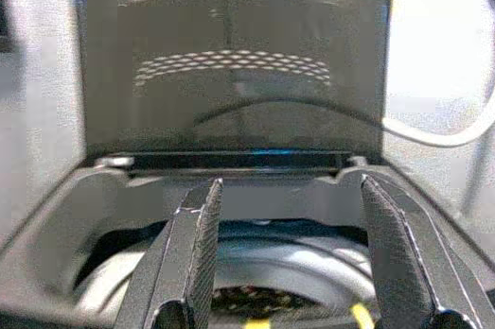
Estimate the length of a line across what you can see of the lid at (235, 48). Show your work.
Physical span ≈ 38.7 cm
Endpoints: (82, 47), (386, 49)
Apparent span = √((386 - 82)² + (49 - 47)²) = 304 px
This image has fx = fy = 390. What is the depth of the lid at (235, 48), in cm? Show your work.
Depth = focal length × physical span / apparent span = 390 × 38.7 / 304 = 49.6 cm
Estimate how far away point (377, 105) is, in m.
0.520
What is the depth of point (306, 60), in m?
0.505
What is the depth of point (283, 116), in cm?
52.7
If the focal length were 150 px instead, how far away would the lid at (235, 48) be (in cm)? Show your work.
Depth = focal length × physical span / apparent span = 150 × 38.7 / 304 = 19.1 cm
